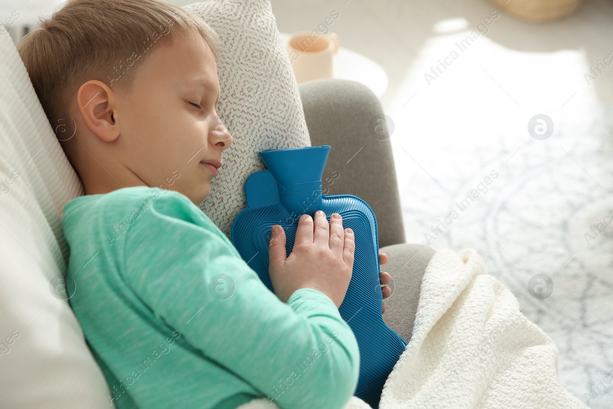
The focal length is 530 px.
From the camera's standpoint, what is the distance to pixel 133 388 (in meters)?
0.58

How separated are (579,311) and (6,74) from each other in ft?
4.73

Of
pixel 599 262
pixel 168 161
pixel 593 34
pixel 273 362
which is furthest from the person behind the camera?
pixel 593 34

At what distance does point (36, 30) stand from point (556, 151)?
1.76m

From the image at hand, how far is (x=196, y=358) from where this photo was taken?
1.90ft

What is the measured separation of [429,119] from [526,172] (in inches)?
19.7

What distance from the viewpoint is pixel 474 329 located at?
80 centimetres

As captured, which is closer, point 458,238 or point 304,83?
point 304,83

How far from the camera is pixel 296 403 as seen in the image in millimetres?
581

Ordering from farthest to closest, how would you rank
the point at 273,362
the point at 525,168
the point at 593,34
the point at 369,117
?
the point at 593,34, the point at 525,168, the point at 369,117, the point at 273,362

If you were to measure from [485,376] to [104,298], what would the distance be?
0.54 m

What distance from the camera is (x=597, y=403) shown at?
1.20m

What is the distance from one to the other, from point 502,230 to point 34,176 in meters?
1.42

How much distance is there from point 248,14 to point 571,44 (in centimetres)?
226

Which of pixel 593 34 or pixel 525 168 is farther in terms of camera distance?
pixel 593 34

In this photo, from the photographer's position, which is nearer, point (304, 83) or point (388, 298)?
point (388, 298)

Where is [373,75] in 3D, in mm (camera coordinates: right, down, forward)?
(191, -367, 1502)

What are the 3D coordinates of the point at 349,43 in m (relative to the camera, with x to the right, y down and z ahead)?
(0.22, -0.83, 2.72)

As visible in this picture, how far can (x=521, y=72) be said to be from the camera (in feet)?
8.14

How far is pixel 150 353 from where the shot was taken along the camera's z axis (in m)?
0.58

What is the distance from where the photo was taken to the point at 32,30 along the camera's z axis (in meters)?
0.78

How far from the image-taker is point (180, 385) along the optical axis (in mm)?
577

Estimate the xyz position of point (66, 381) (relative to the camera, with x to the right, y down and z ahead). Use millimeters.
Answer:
(-246, 182, 538)
